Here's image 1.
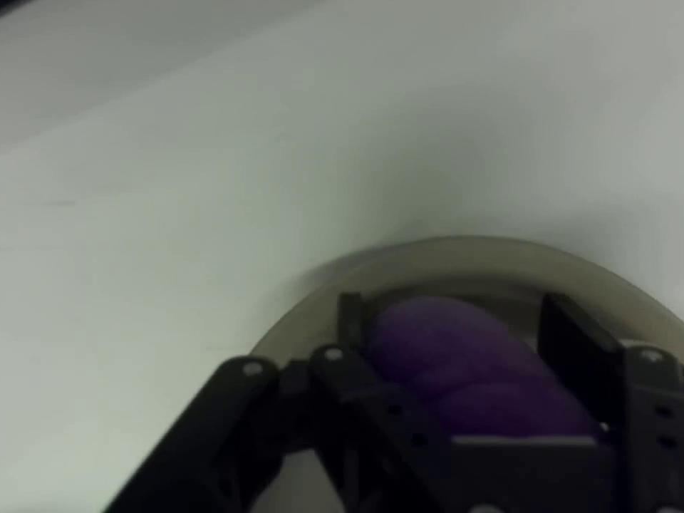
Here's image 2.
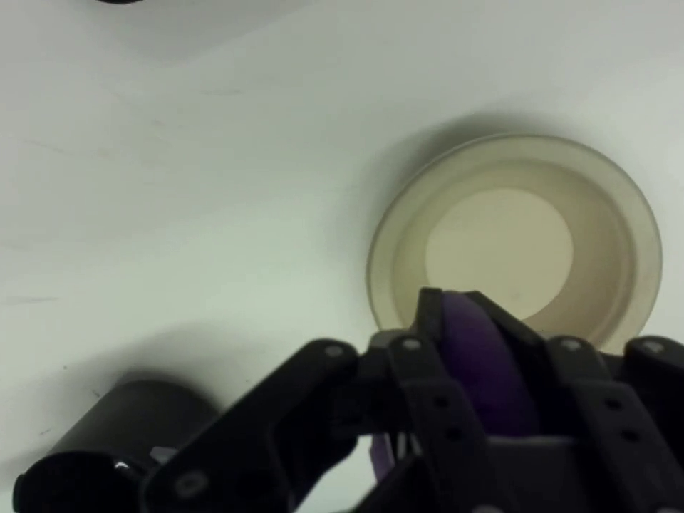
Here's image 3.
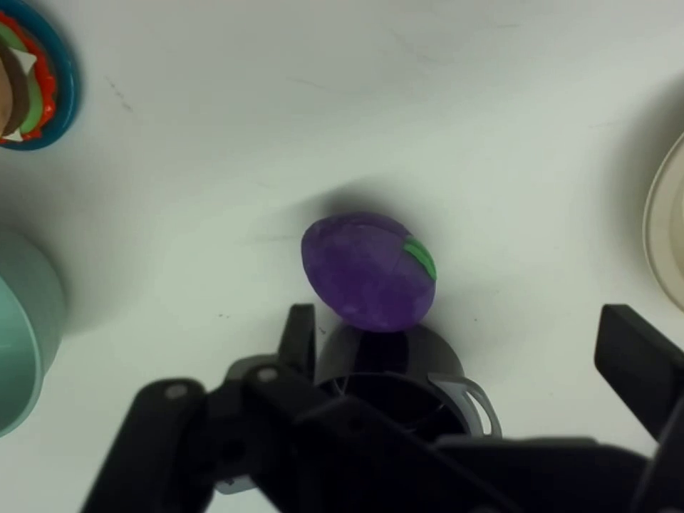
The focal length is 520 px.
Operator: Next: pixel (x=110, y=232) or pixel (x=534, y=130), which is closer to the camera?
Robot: pixel (x=534, y=130)
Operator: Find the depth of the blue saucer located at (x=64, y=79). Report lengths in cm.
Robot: approx. 33.2 centimetres
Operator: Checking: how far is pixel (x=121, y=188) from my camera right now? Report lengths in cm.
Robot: approx. 36.8 centimetres
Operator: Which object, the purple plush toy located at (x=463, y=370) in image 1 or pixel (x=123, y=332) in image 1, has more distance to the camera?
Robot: pixel (x=123, y=332) in image 1
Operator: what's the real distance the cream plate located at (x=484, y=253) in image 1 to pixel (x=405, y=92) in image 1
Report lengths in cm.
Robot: approx. 5.9 centimetres
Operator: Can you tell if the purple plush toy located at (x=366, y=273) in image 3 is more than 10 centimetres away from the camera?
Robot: yes
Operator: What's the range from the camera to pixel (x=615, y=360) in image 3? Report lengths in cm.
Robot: approx. 14.8 centimetres
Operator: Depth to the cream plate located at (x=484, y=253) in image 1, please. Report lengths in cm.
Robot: approx. 17.4 centimetres
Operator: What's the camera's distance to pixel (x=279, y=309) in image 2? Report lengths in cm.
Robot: approx. 34.4 centimetres
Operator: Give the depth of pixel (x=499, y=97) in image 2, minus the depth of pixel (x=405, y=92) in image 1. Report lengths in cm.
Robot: 12.4 centimetres
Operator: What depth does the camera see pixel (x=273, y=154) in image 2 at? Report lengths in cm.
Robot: approx. 31.0 centimetres
